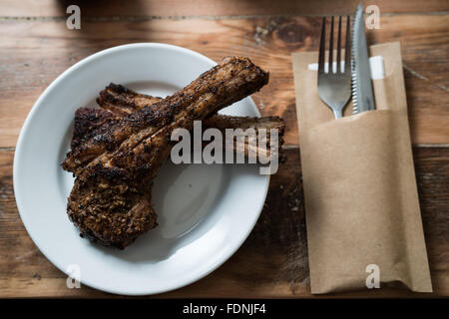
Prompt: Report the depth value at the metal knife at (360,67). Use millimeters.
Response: Looks like 509 mm.

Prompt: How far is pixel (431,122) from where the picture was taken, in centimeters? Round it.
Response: I'd say 52 cm.

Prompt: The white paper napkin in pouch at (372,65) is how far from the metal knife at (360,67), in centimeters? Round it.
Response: My estimate is 1 cm.

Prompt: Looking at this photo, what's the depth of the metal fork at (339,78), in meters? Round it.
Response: About 0.51 m.

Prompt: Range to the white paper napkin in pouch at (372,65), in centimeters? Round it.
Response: Roughly 51 cm from the viewpoint.

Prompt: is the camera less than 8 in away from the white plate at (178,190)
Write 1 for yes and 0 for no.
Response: 0

